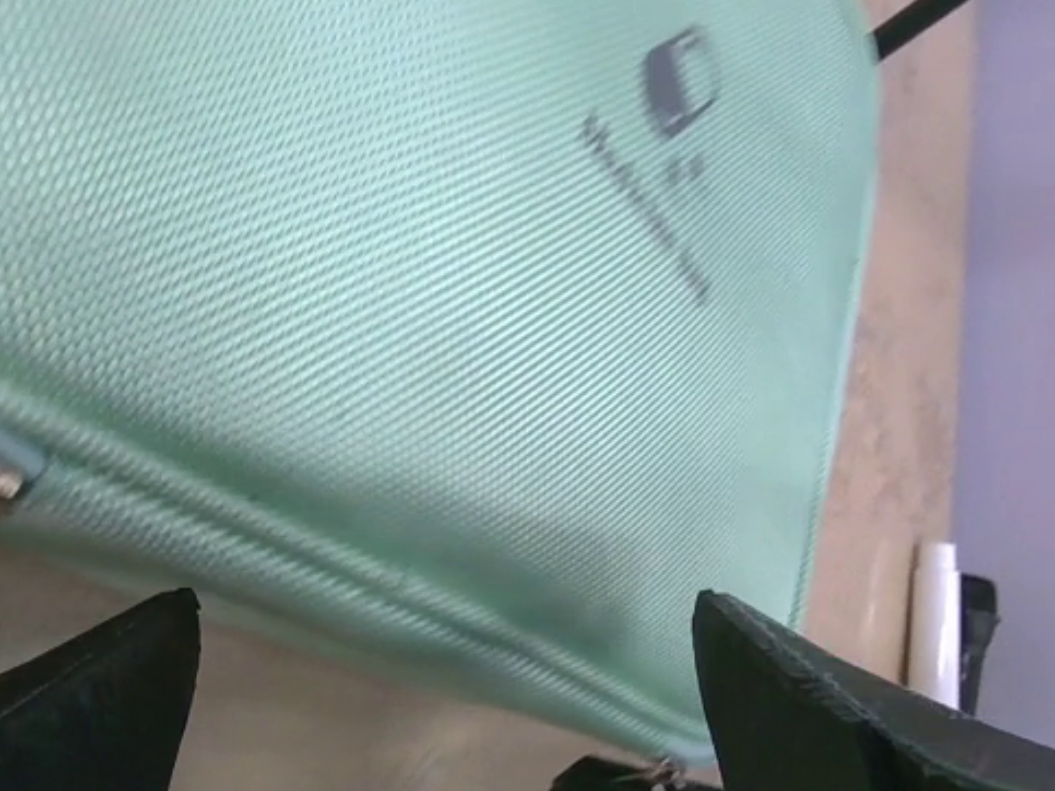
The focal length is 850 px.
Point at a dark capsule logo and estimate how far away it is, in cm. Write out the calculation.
Location: (678, 71)
Edge pixels: (665, 42), (696, 119)
Size in pixels = √((696 − 665)² + (119 − 42)²) = 83 px
Actual size ≈ 1.8 cm
Depth = focal length × actual size ÷ size in pixels = 850 × 1.8 ÷ 83 = 18.4 cm
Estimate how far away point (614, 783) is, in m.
0.214
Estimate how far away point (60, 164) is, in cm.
10.4
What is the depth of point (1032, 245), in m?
0.724
